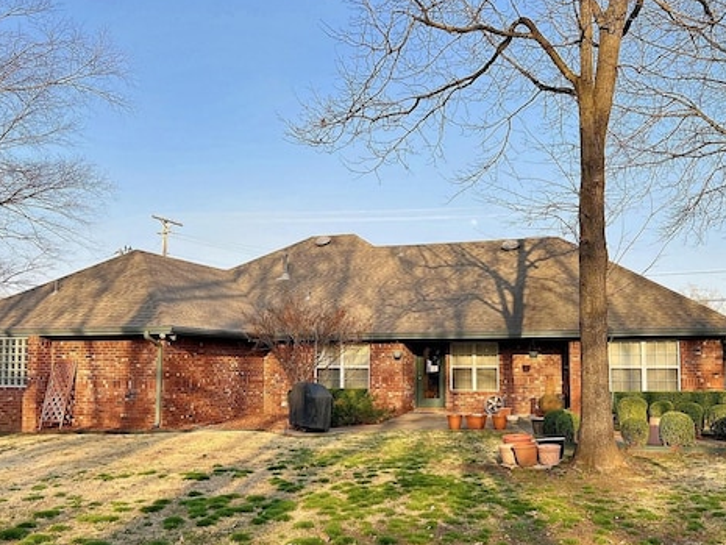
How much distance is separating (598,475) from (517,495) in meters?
1.45

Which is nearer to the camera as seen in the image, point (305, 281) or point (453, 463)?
point (453, 463)

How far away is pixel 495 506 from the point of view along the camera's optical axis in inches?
291

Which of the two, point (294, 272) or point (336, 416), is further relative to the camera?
point (294, 272)

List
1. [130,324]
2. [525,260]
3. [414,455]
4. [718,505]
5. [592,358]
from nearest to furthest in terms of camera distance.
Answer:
[718,505] < [592,358] < [414,455] < [130,324] < [525,260]

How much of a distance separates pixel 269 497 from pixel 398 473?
2.09 meters

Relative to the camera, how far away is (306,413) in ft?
50.0

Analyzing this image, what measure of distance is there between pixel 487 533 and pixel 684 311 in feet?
42.9

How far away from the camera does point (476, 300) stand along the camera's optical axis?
1954 centimetres

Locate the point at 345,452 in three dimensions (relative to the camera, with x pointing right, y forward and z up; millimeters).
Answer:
(-297, 11857, -3150)

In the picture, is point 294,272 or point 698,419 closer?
point 698,419

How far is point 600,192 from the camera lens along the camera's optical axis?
929 centimetres

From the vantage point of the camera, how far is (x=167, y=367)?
16450mm

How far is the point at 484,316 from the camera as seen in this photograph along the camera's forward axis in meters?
18.6

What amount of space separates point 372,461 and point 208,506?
353 cm

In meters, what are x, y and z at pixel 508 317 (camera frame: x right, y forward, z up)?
(3.95, 18.28, -1.24)

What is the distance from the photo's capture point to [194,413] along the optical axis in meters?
17.1

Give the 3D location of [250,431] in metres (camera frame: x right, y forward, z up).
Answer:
(-2.45, 14.97, -3.49)

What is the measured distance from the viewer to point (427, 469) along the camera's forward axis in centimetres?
987

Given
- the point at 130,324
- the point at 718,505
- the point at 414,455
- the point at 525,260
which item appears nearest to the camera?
the point at 718,505

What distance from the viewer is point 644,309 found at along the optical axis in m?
17.5

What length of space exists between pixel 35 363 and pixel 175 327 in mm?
4166

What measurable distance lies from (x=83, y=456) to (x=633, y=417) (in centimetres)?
960
